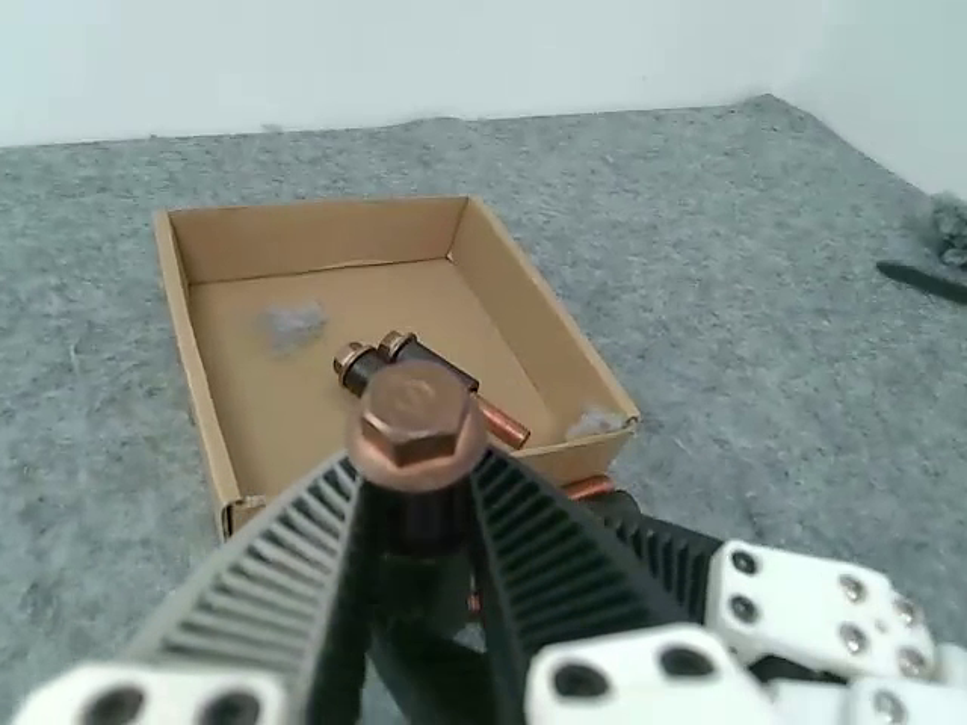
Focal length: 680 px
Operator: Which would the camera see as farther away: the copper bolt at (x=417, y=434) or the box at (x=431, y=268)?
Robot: box
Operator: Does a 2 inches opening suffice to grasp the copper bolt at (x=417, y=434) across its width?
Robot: Yes
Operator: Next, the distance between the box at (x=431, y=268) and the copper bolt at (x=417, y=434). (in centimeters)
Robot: 26.8
